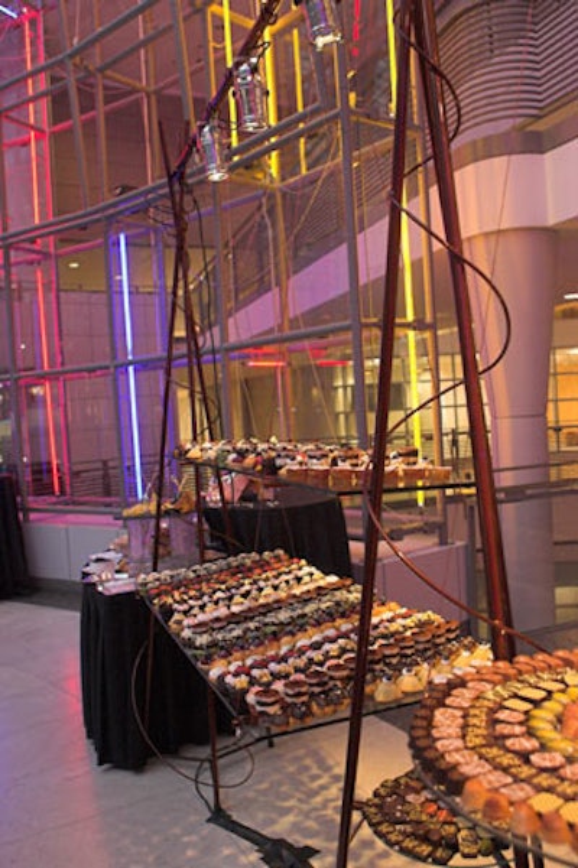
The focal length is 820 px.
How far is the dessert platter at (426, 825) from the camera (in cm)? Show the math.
Edge pixels: (394, 777), (507, 867)
True size: about 36.9 cm
Apparent size = sqrt((507 - 394)^2 + (867 - 777)^2) = 144 px
Depth = focal length * true size / apparent size = 820 * 36.9 / 144 = 210.1 cm
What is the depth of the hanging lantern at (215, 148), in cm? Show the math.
Edge pixels: (208, 122), (219, 182)
True size: about 20.7 cm
Apparent size = sqrt((219 - 208)^2 + (182 - 122)^2) = 61 px
Depth = focal length * true size / apparent size = 820 * 20.7 / 61 = 278.3 cm
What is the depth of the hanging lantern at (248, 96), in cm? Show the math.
Edge pixels: (245, 61), (255, 133)
True size: about 21.3 cm
Apparent size = sqrt((255 - 245)^2 + (133 - 61)^2) = 73 px
Depth = focal length * true size / apparent size = 820 * 21.3 / 73 = 239.3 cm
